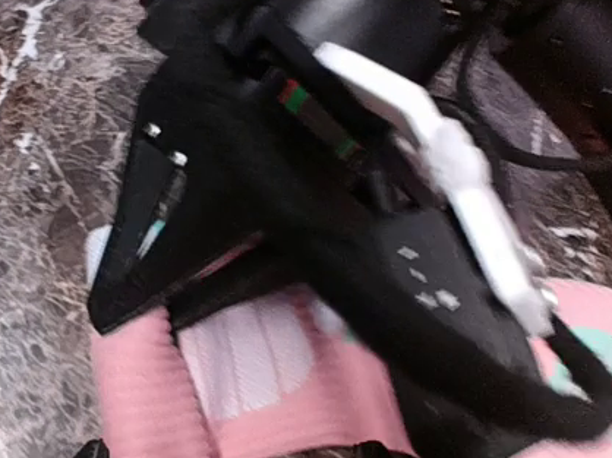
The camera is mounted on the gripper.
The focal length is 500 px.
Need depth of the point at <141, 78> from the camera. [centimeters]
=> The depth of the point at <141, 78> is 24.4 centimeters.
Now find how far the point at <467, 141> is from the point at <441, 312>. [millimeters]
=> The point at <467, 141> lies at a distance from the point at <441, 312> of about 31 millimeters.
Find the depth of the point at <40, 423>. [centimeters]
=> From where the picture was taken, the point at <40, 423> is about 14.1 centimeters away.
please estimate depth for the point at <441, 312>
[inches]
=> The point at <441, 312> has a depth from the camera of 3.1 inches.
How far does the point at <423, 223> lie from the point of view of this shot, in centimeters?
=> The estimated depth of the point at <423, 223> from the camera is 8.9 centimeters.
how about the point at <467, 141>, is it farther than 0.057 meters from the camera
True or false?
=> true
